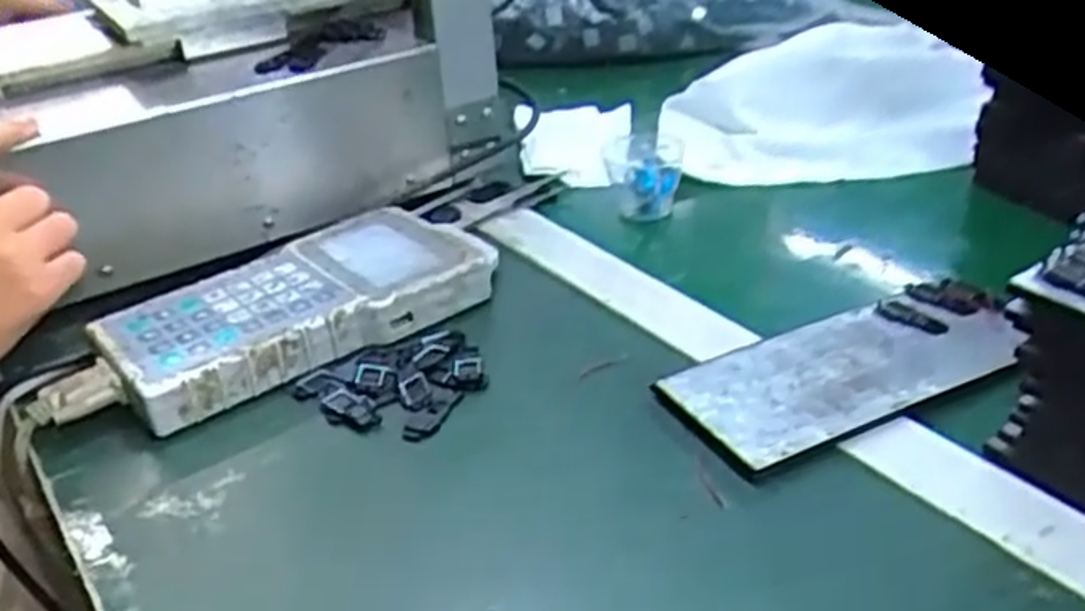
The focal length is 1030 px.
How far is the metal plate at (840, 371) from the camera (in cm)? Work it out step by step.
Opposite edges: (701, 427), (1001, 311)
Real size ≈ 16.1 cm
Apparent size = sqrt((1001 - 701)^2 + (427 - 311)^2) = 322 px
Depth = focal length * real size / apparent size = 1030 * 16.1 / 322 = 51.5 cm
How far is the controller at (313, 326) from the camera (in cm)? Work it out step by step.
Opposite edges: (121, 381), (475, 235)
Real size ≈ 21.7 cm
Apparent size = sqrt((475 - 121)^2 + (381 - 235)^2) = 383 px
Depth = focal length * real size / apparent size = 1030 * 21.7 / 383 = 58.4 cm
